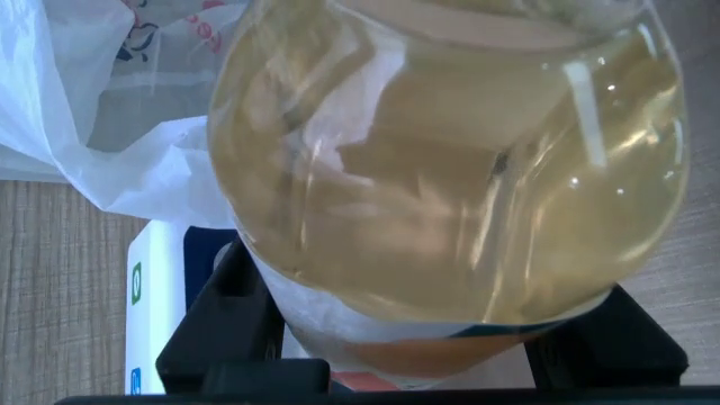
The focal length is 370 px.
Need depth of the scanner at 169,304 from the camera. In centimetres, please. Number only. 14.8
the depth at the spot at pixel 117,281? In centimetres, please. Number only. 18.6
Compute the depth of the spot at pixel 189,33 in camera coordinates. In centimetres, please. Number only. 25.7
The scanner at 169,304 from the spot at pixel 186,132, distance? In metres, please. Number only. 0.072
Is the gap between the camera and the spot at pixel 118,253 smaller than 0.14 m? Nope.
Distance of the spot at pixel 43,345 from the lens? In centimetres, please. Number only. 16.1
